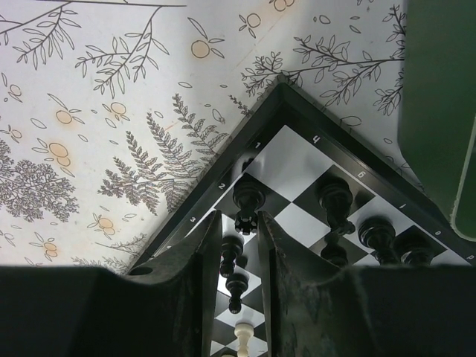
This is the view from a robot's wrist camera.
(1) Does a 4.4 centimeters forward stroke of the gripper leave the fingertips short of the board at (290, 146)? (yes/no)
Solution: no
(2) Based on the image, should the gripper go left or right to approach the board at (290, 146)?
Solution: right
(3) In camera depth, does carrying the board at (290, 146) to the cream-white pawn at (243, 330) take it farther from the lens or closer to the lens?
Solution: farther
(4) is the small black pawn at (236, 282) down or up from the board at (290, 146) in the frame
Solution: down
